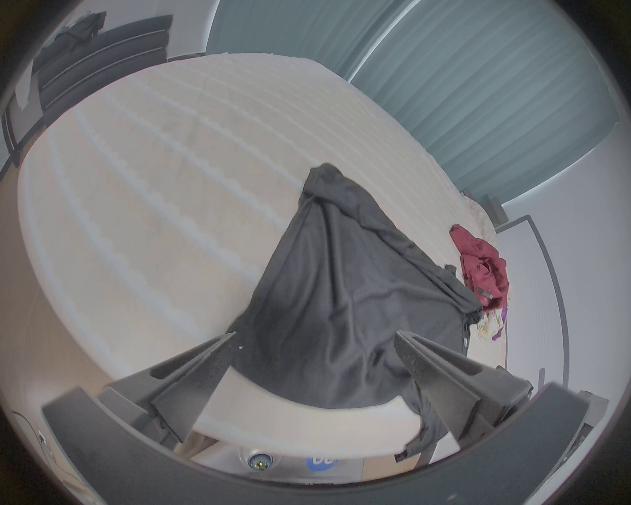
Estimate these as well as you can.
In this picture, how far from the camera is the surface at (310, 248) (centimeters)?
About 20.8 cm.
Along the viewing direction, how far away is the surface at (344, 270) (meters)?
About 0.215 m.
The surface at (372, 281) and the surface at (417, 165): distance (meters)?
About 0.676 m.
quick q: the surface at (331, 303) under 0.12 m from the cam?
No.
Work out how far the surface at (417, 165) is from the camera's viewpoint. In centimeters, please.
About 61.8 cm.
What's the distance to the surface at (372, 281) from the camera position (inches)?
About 9.1 in.
